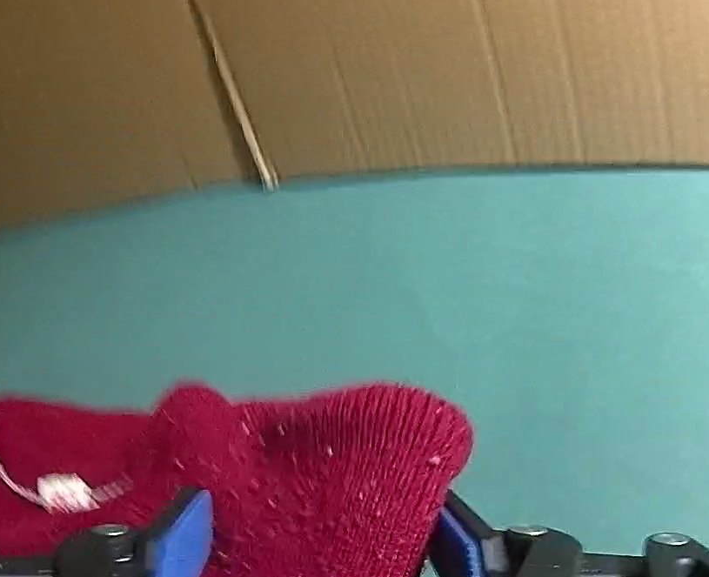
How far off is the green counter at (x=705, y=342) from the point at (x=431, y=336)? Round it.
around 0.11 metres
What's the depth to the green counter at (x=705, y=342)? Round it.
around 0.22 metres
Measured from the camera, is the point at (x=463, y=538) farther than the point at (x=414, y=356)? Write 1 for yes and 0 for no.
0
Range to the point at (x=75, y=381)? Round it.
around 0.33 metres
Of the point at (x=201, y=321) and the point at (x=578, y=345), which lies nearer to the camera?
the point at (x=578, y=345)
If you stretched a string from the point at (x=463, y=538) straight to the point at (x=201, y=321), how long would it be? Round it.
around 0.25 metres
